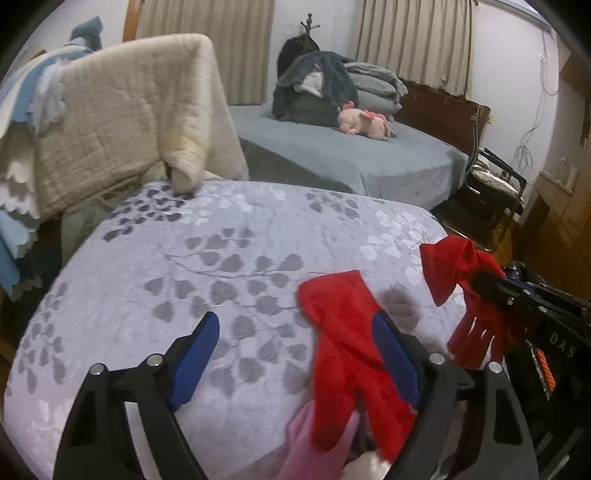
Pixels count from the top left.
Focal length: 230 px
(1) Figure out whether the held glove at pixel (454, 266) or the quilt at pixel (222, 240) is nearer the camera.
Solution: the held glove
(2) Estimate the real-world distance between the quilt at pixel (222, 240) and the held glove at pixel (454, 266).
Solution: around 24.6 cm
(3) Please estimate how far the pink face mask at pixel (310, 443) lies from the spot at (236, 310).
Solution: around 13.1 cm
